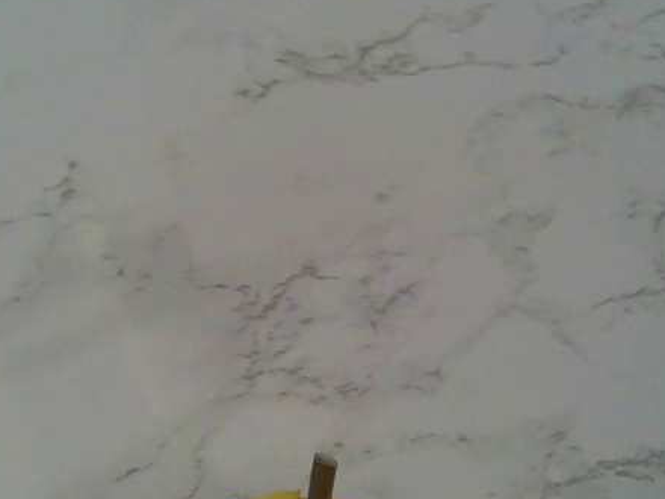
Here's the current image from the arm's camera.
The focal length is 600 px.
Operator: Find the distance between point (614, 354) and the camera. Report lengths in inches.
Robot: It's roughly 8 in from the lens.
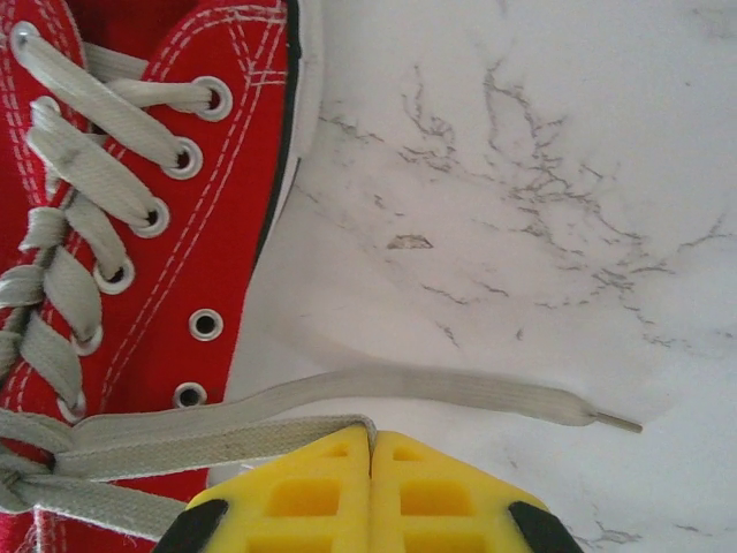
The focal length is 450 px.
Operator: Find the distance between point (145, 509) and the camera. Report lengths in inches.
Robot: It's roughly 4 in from the lens.
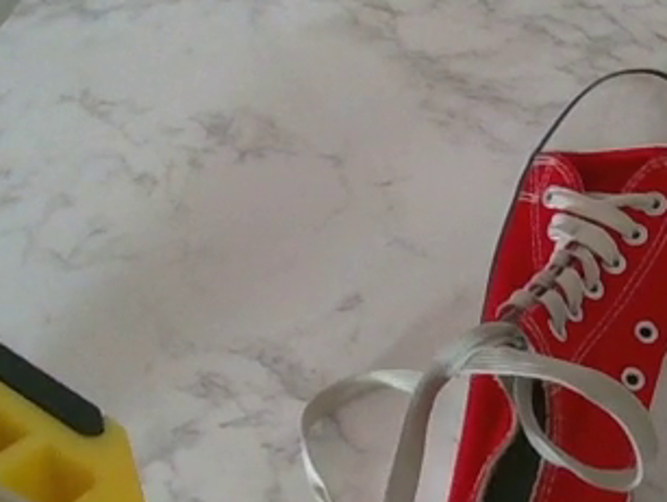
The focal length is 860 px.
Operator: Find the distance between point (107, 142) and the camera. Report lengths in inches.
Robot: It's roughly 23 in from the lens.
